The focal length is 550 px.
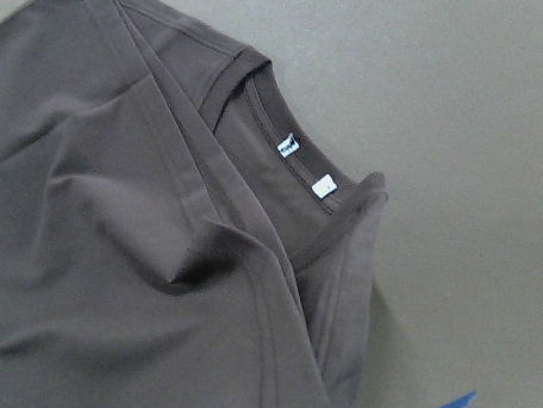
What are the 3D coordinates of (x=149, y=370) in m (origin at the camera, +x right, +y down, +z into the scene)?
(-0.074, 0.101, 0.328)

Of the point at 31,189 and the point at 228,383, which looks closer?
the point at 228,383

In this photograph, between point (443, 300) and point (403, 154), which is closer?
point (443, 300)

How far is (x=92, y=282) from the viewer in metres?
0.353

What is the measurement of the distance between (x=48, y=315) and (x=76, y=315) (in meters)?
0.021

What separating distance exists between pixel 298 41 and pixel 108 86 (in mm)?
140

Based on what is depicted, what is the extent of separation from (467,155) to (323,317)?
0.474 feet

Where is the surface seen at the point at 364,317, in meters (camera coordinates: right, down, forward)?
(0.050, 0.062, 0.303)

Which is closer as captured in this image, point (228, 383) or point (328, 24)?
point (228, 383)

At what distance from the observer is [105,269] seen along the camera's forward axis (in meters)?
0.354

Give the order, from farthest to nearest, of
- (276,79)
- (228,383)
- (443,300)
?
1. (276,79)
2. (443,300)
3. (228,383)

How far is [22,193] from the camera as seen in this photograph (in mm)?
380

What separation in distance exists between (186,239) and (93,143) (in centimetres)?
10.2

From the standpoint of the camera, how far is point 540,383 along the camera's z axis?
0.323 m

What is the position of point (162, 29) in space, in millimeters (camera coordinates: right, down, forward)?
(-82, -131, 411)

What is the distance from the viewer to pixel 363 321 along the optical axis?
0.992 ft

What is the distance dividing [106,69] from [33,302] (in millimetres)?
175

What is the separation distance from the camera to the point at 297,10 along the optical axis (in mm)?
400

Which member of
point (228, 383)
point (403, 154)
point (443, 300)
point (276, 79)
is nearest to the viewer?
point (228, 383)

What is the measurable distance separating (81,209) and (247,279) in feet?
0.415

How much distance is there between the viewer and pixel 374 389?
0.333 m

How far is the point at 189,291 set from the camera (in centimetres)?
33.9

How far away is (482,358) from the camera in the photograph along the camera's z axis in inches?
12.98
